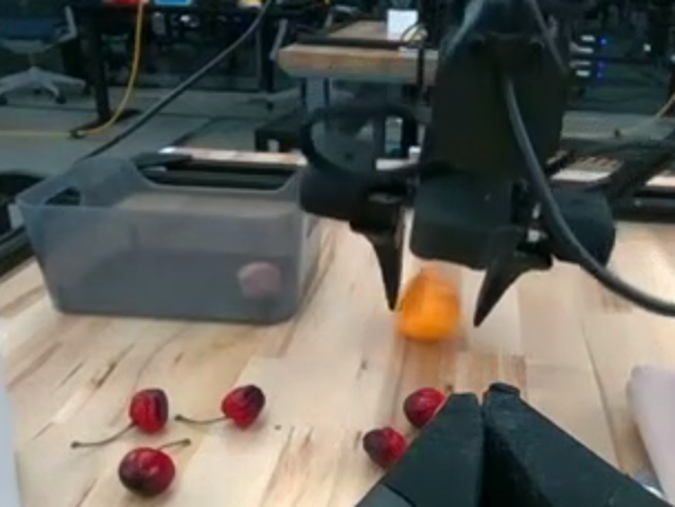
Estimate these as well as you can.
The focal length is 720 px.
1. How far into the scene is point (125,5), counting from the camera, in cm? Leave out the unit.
373.6
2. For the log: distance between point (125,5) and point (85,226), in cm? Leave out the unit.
356.5
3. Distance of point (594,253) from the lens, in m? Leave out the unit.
0.407
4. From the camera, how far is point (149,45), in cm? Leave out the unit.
393.3
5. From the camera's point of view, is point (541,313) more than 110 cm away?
no
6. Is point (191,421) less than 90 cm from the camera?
yes
